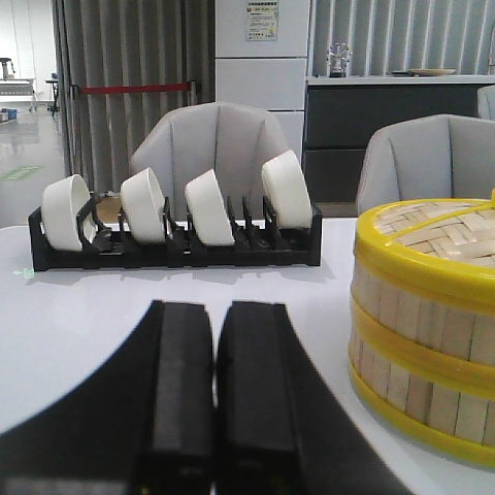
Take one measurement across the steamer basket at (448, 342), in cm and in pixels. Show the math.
Actual size ≈ 20.3 cm
Edges: (447, 199), (447, 452)
Apparent size = 452 - 199 = 253 px
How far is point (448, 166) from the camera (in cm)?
112.2
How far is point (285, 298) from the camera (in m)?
0.619
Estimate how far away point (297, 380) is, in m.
0.090
